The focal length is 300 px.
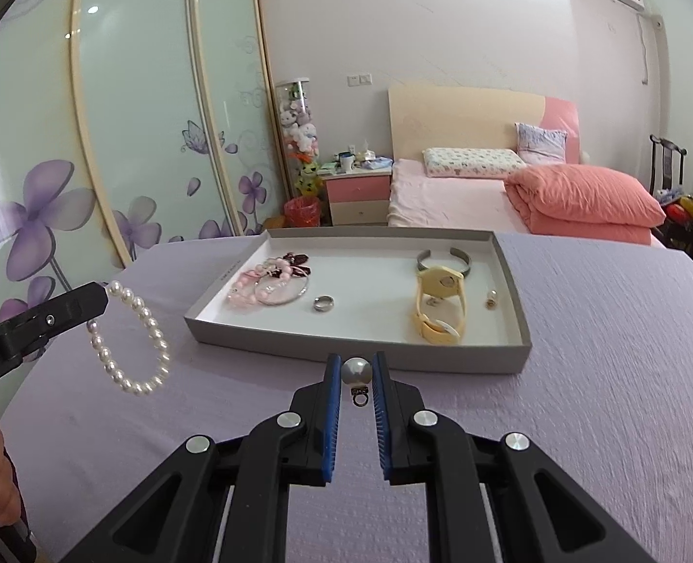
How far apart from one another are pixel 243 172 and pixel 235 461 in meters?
1.919

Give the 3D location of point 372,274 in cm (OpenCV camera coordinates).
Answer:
(3.2, -0.9, 36.2)

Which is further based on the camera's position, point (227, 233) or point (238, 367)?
point (227, 233)

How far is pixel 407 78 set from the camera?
1751 millimetres

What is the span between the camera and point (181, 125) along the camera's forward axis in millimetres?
1163

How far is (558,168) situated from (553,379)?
123.9 cm

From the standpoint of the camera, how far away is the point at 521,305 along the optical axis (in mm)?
233

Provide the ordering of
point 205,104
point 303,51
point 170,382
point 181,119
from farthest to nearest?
point 303,51 > point 205,104 > point 181,119 > point 170,382

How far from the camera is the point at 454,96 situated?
170.8 cm

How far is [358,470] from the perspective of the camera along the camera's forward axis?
172 millimetres

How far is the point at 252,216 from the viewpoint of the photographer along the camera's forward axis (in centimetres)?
186.5

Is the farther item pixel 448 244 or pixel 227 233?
pixel 227 233

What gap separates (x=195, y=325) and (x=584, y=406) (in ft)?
1.214

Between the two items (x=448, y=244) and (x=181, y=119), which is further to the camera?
(x=181, y=119)

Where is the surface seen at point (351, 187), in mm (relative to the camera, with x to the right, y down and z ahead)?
(33, -641, 1960)

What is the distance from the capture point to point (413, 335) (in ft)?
0.883

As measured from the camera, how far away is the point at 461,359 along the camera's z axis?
213 mm

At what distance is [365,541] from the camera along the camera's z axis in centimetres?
12.8

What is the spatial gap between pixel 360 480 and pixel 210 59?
191.6cm

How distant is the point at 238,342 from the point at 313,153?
2055 millimetres

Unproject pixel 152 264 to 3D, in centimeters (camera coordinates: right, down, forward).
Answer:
(-38.7, -3.5, 50.4)

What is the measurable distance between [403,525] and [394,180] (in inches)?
70.96

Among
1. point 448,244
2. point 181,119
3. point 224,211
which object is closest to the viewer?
point 448,244
